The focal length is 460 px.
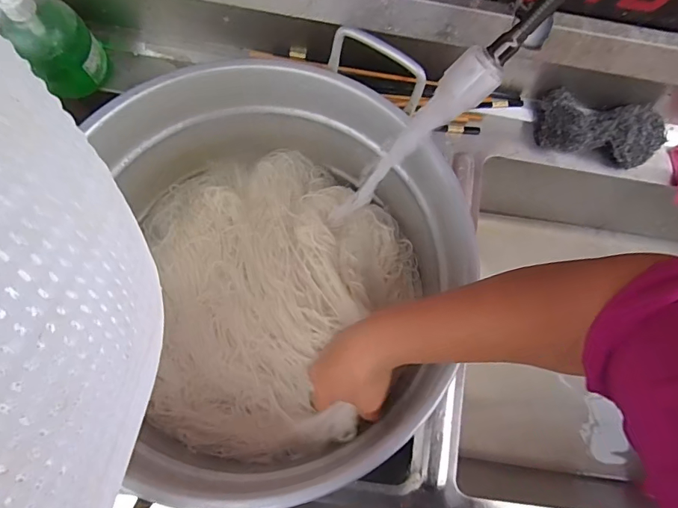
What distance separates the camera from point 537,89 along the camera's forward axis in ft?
2.118

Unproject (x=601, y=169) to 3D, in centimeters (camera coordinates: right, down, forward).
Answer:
(35.4, -11.4, 62.2)

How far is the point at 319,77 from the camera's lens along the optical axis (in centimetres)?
52.1

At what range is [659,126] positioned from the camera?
0.584 m

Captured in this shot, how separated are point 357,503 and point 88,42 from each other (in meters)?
0.602

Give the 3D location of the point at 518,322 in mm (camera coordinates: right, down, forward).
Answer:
(126, 48, 323)

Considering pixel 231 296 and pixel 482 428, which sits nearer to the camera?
pixel 231 296

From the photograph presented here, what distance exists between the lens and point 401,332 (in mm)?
357

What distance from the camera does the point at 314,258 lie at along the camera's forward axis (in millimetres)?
569

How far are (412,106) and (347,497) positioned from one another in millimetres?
432

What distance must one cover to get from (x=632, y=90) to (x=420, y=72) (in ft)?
1.059

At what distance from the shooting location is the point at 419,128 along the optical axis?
0.440 m

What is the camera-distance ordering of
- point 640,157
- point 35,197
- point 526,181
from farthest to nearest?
point 526,181
point 640,157
point 35,197

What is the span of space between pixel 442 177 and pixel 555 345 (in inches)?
8.76

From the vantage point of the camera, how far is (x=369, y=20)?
516 mm

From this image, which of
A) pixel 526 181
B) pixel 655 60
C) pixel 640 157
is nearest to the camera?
pixel 655 60

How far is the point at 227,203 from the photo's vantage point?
0.615 meters

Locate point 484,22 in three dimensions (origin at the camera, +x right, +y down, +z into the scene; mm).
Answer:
(162, -257, 512)

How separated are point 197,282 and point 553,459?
61.6 cm

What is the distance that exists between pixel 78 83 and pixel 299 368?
0.430 meters

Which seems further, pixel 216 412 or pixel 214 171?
pixel 214 171

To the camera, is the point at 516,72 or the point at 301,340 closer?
the point at 301,340

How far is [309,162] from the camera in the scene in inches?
25.58
